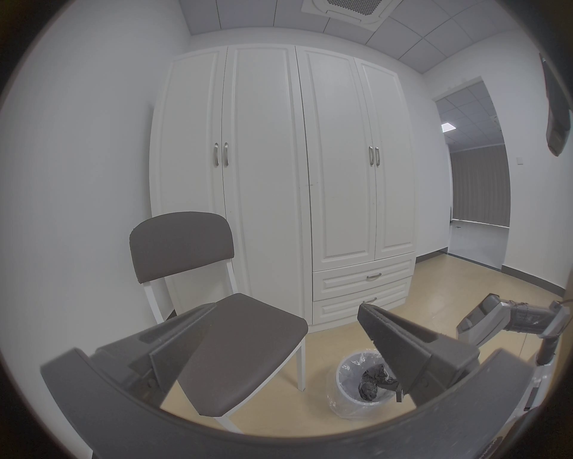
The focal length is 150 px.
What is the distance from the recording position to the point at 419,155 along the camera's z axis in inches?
53.40

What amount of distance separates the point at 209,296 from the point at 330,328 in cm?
77.2

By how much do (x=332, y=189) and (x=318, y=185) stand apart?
73mm

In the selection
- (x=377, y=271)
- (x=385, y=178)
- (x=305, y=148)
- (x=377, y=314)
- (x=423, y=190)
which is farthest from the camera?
(x=423, y=190)

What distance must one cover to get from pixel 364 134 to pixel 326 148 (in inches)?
10.37

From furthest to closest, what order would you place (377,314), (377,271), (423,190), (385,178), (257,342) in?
(423,190) → (377,271) → (385,178) → (257,342) → (377,314)

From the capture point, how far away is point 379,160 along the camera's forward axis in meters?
0.75

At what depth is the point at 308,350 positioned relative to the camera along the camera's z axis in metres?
0.74

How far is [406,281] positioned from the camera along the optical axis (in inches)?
36.50

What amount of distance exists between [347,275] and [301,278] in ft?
0.89

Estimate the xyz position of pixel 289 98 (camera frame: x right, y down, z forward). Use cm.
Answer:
(1.7, -66.3, 63.4)

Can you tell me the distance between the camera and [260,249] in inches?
28.86

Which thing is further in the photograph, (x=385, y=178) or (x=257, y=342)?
(x=385, y=178)

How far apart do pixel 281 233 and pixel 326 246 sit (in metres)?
0.24

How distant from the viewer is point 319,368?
0.61m

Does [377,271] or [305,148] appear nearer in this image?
[305,148]

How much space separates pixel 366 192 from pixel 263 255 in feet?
2.10

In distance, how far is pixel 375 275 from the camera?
0.85 m

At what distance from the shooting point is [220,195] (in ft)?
2.18

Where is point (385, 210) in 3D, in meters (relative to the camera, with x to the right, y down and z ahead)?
(0.582, -0.114, 0.809)

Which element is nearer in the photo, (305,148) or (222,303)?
(222,303)

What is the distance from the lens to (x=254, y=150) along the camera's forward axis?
0.66 meters

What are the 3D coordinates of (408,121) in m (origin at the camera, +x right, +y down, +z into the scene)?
(0.831, -0.738, 0.741)
